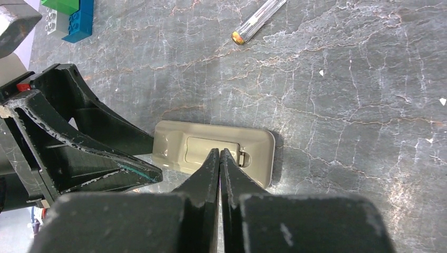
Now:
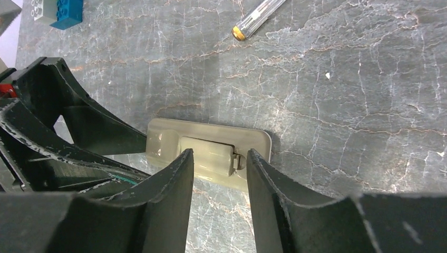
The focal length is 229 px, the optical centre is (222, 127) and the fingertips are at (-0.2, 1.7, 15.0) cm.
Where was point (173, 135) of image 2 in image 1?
[179, 135]
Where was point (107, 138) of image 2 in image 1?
[114, 140]
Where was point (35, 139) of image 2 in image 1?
[52, 125]
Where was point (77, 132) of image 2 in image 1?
[86, 133]
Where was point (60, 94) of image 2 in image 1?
[72, 96]
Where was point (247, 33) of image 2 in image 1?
[246, 37]
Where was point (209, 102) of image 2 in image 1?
[211, 103]
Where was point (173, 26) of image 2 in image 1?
[176, 35]
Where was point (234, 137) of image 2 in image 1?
[235, 134]
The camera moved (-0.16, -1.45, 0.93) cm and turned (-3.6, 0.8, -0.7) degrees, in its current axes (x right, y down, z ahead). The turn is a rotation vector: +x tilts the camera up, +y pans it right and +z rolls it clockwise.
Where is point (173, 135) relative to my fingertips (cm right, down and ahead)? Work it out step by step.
Match in image 1: (179, 135)
Lens distortion: small
Corrected for the turn = (179, 135) rotated by (3.6, -0.8, 0.7) degrees = (176, 120)
Disparity in y = 120 - 135 = -15 px
Pixels from centre = 120 - 127 = -7 px
Depth = (focal length * move down - pixels from centre * move ahead) / disparity = (229 * (-1.45) - (-7) * 0.93) / (-15) = (-332.05 - (-6.51)) / (-15) = -325.54 / (-15) = 21.7 cm
Right of the camera = (x - centre x) * depth / focal length = (173 - 222) * 21.7 / 229 = -4.6 cm
Down from the camera = (y - centre y) * depth / focal length = (135 - 127) * 21.7 / 229 = 0.8 cm
Offset = (right, down, depth) - fingertips = (-4.6, 0.8, 21.7) - (-0.2, 1.7, 15.0) = (-4.4, -0.9, 6.7) cm
Is that point where the fingertips would close? no
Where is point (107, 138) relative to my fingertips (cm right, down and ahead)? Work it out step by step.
Match in image 1: (114, 140)
Lens distortion: small
Corrected for the turn = (114, 140) rotated by (3.6, -0.8, 0.7) degrees = (110, 124)
Disparity in y = 124 - 138 = -14 px
Pixels from centre = 124 - 127 = -3 px
Depth = (focal length * move down - pixels from centre * move ahead) / disparity = (229 * (-1.45) - (-3) * 0.93) / (-14) = (-332.05 - (-2.79)) / (-14) = -329.26 / (-14) = 23.5 cm
Right of the camera = (x - centre x) * depth / focal length = (107 - 222) * 23.5 / 229 = -11.8 cm
Down from the camera = (y - centre y) * depth / focal length = (138 - 127) * 23.5 / 229 = 1.1 cm
Offset = (right, down, depth) - fingertips = (-11.8, 1.1, 23.5) - (-0.2, 1.7, 15.0) = (-11.6, -0.6, 8.5) cm
Is that point where the fingertips would close? no
